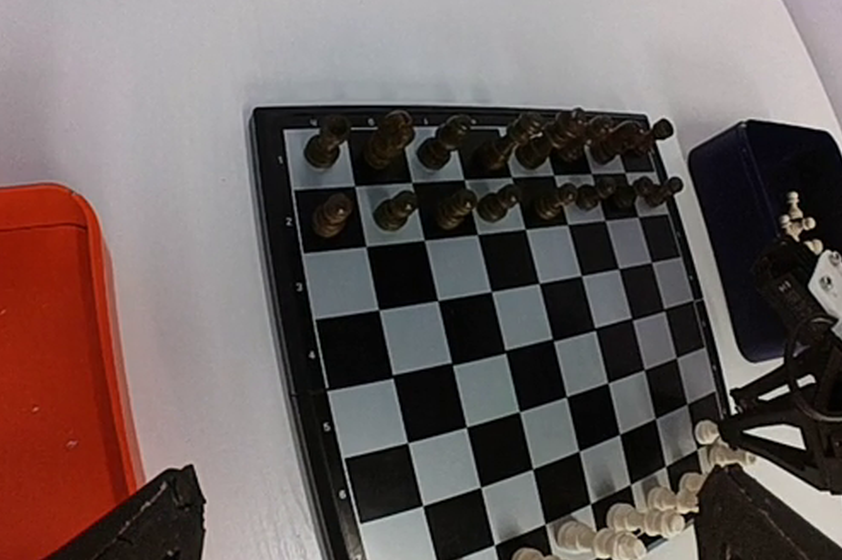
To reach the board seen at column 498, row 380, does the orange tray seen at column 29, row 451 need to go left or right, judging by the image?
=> right
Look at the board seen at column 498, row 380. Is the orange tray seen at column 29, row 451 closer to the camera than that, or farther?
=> closer
